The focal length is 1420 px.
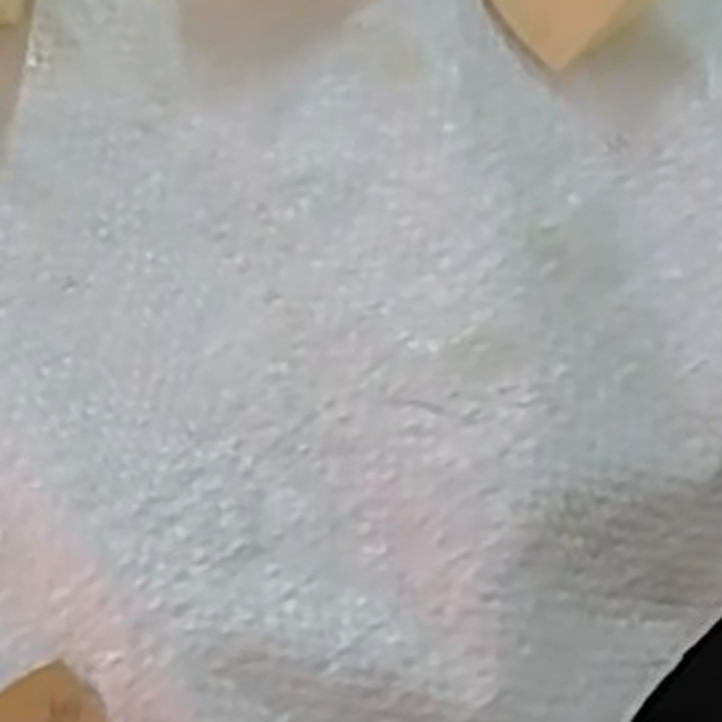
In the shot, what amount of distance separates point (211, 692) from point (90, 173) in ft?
0.375

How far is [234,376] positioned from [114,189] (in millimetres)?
50

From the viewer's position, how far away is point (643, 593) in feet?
0.971

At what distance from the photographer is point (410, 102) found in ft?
1.018

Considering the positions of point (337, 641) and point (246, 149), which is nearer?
point (337, 641)

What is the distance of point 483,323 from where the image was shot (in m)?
0.293

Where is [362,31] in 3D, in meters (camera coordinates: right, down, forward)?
(0.000, -0.073, 0.316)

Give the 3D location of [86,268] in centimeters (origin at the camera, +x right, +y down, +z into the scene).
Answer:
(-5.8, -1.9, 29.5)

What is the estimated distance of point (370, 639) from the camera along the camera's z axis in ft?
0.893

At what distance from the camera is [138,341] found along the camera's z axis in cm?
29.0

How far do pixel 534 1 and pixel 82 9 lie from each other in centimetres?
10.0

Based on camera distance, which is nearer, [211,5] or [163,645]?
[163,645]

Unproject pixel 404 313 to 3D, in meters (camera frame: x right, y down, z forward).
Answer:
(0.009, -0.010, 0.294)

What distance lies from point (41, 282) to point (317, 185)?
63mm

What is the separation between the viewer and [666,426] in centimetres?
29.5

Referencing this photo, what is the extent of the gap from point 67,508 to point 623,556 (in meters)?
0.112

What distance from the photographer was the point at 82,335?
0.289 metres

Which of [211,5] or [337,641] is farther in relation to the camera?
[211,5]

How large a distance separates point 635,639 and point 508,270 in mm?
80

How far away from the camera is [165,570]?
26.8 cm

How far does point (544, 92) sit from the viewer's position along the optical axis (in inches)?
12.43
